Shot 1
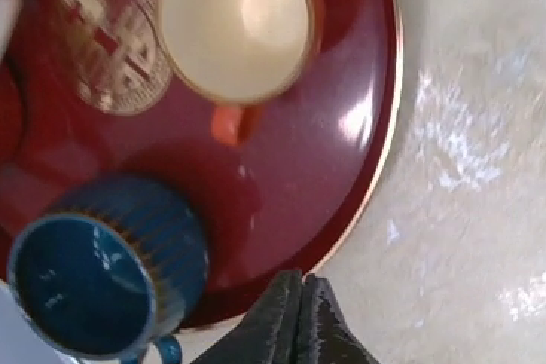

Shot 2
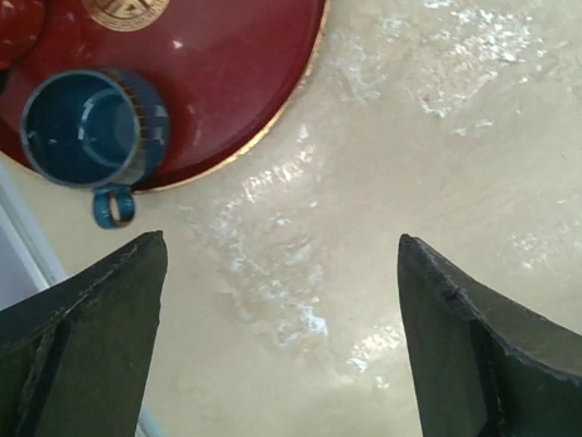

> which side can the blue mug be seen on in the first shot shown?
left
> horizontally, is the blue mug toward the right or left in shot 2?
left
